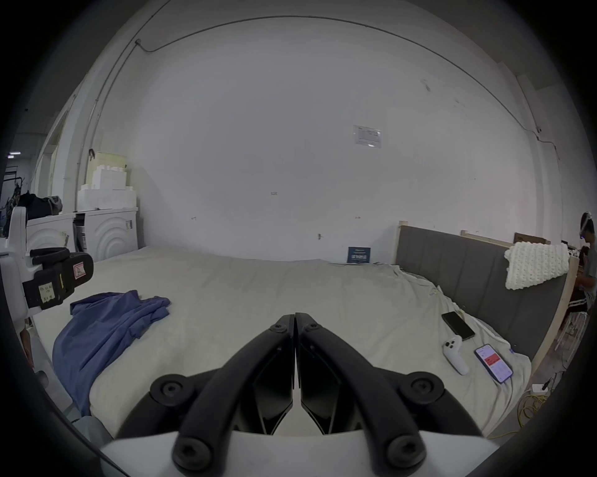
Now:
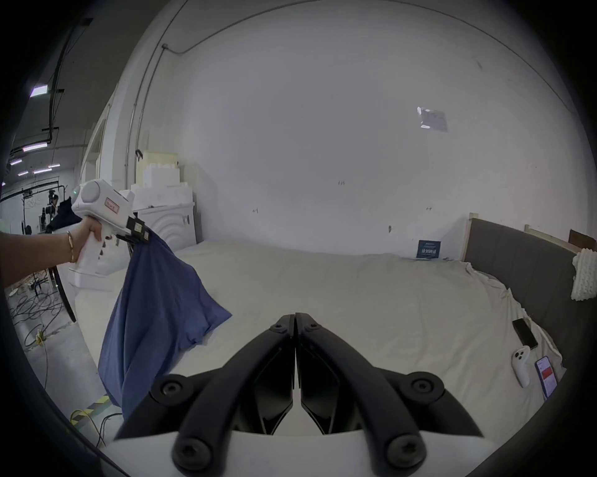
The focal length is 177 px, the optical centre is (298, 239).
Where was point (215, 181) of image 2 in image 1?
[158, 187]
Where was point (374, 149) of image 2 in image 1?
[308, 163]
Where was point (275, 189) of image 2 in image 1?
[213, 198]
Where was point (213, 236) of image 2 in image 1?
[153, 242]
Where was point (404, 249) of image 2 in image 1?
[333, 255]
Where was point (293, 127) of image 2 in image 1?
[234, 139]
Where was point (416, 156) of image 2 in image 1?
[347, 170]
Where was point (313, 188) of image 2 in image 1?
[248, 198]
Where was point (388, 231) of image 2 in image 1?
[318, 238]
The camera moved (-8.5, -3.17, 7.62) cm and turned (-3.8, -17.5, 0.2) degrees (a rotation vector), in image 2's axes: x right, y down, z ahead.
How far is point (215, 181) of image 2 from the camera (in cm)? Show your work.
In image 1: (158, 187)
Lens distortion: too large to triangulate
Estimated depth ~ 139.2 cm
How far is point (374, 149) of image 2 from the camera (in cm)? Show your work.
In image 1: (308, 163)
Lens distortion: too large to triangulate
Estimated depth ~ 98.4 cm
